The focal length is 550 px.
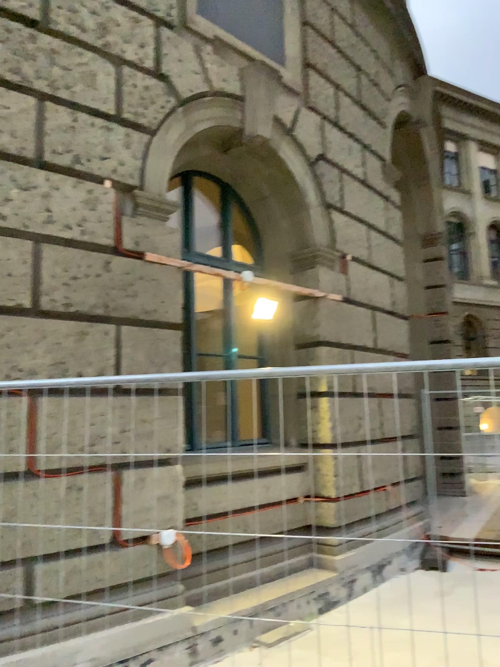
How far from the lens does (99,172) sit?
4047mm

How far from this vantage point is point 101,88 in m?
4.14

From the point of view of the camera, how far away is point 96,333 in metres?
3.83

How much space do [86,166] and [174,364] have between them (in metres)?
1.60

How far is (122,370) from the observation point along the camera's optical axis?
3.90 metres

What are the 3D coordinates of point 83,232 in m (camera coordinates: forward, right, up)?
(3.87, -1.15, 0.66)

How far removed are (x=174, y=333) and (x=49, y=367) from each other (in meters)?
1.04

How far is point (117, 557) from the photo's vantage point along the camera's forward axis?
3.55 m

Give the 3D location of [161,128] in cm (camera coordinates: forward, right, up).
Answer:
(447, -70, 160)

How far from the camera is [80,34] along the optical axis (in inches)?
160

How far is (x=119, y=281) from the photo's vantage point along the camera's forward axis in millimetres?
3996

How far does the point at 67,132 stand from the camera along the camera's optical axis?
392cm

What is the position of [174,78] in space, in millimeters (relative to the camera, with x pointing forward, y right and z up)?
(4633, -622, 2073)

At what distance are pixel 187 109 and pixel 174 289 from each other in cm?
159

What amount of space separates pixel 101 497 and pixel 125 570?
50cm

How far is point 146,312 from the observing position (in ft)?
13.5
